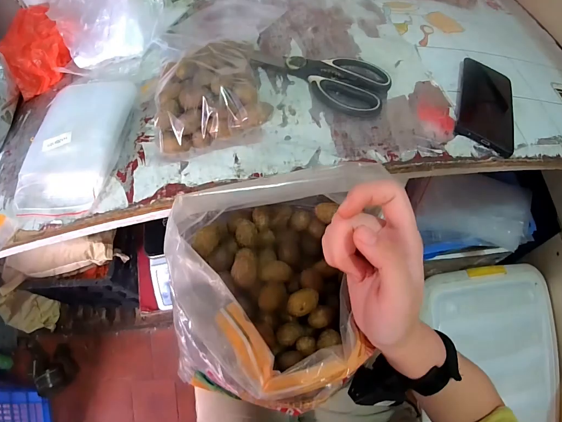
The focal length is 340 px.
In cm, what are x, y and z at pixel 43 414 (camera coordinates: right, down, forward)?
(-79.7, 66.3, 76.1)

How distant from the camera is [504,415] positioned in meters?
0.239

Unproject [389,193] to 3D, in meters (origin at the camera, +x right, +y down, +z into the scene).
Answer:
(0.068, -0.012, 0.203)

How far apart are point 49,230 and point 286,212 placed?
10.34 inches

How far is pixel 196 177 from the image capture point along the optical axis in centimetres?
32.3

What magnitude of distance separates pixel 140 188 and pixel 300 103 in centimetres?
19.5

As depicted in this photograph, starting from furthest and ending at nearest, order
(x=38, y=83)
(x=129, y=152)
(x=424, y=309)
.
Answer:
(x=424, y=309)
(x=38, y=83)
(x=129, y=152)

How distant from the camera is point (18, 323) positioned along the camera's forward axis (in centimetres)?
85.0

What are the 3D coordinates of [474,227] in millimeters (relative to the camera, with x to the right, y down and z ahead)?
(422, 19, 642)

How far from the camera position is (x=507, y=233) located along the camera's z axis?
59.1 cm

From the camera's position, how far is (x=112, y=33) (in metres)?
0.406

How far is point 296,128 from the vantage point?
0.345 meters

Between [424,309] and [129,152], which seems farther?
[424,309]

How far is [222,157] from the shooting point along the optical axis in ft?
1.087

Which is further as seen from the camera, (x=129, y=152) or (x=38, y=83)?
(x=38, y=83)

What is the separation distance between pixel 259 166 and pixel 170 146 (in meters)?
0.087

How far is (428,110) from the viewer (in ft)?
1.174

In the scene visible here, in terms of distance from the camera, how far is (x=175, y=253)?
0.249m

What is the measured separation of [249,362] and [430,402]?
21.1 centimetres

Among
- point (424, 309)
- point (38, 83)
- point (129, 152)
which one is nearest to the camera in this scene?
point (129, 152)

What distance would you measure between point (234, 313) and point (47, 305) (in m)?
1.028

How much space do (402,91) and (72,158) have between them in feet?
1.256
